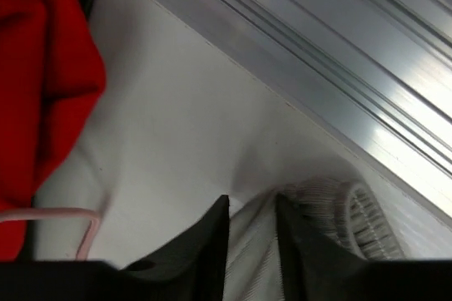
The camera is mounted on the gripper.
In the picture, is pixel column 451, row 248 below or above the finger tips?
Pixel column 451, row 248 appears below the finger tips in the picture.
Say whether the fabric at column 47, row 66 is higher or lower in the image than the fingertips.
The fabric at column 47, row 66 is higher in the image.
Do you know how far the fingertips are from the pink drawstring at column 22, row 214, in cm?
Distance is 9.1 centimeters.
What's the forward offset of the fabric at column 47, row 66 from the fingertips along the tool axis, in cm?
About 1.2 centimeters.
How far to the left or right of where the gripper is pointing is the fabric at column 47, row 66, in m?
0.067 meters left.
